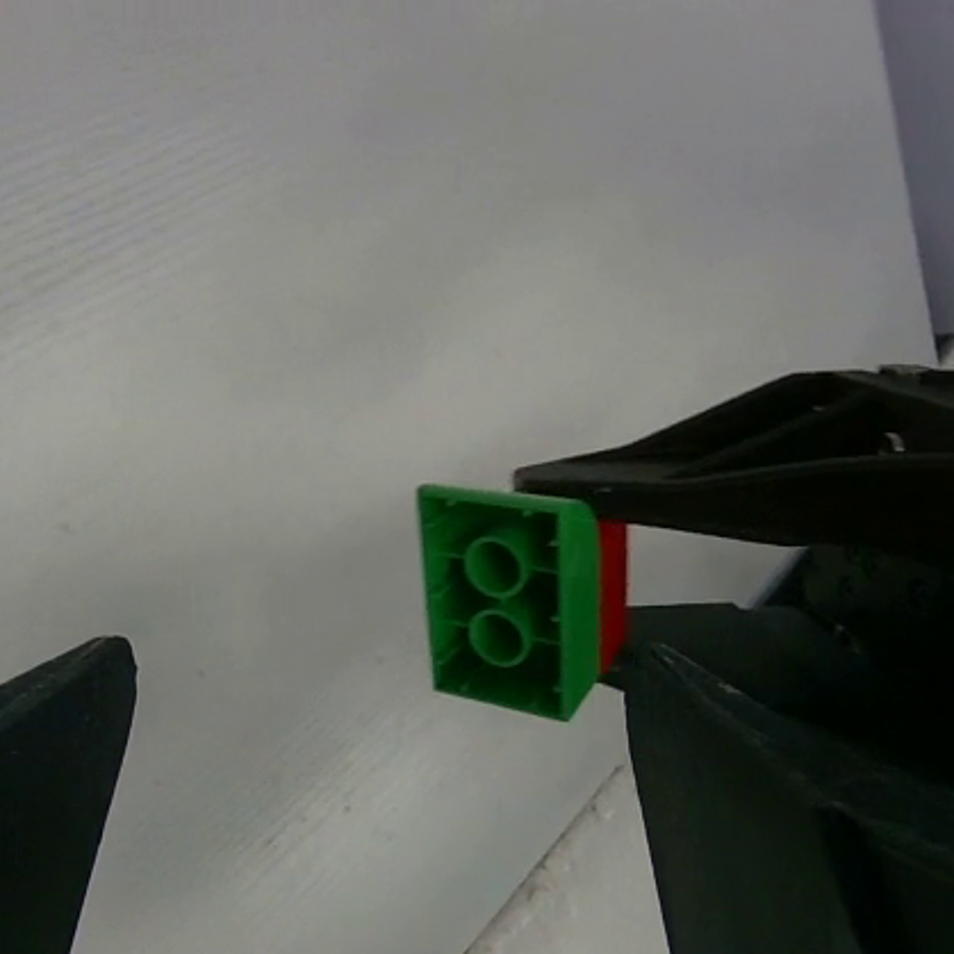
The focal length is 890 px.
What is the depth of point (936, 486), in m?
0.151
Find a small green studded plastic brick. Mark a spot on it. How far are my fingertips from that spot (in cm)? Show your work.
Where the fingertips would meet: at (372, 661), depth ≈ 14.9 cm
Small green studded plastic brick: at (513, 558), depth ≈ 17.6 cm
Ahead = object depth − fingertip depth = 17.6 − 14.9 = 2.7 cm
Right of the fingertips ≈ 2.7 cm
Down from the fingertips ≈ -1.7 cm
Distance = √(ahead² + right² + down²) = √(2.7² + 2.7² + (-1.7)²) = 4.2 cm
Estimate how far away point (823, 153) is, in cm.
52.6
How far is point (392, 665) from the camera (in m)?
0.358
